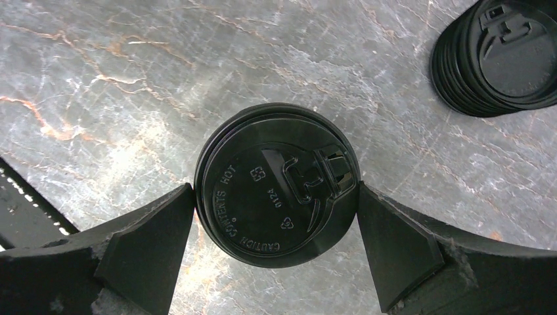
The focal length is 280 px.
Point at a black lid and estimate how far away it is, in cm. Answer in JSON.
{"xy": [277, 173], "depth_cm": 14.1}
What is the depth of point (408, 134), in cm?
25.9
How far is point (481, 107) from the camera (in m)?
0.22
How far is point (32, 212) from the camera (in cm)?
24.5
